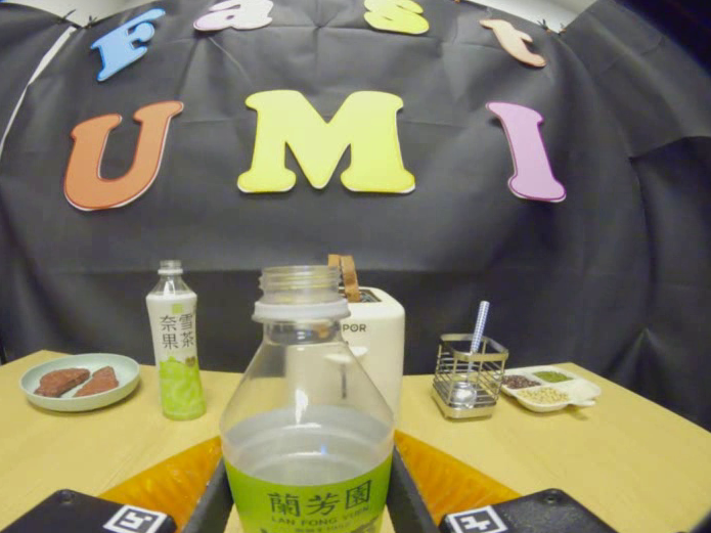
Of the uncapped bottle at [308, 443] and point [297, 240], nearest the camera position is the uncapped bottle at [308, 443].
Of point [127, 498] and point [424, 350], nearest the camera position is point [127, 498].
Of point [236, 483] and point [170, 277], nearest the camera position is point [236, 483].
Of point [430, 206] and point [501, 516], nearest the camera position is point [501, 516].
